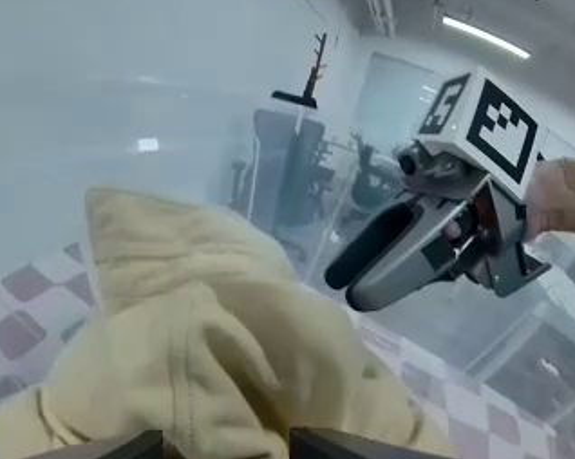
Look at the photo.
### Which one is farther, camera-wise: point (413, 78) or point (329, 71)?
point (413, 78)

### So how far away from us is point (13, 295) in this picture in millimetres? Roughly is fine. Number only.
276

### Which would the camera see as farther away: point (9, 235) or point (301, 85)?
point (301, 85)

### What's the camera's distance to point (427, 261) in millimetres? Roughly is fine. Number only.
176

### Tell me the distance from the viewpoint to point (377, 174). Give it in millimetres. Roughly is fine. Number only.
434

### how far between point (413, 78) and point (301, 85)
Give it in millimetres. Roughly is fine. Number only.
2697

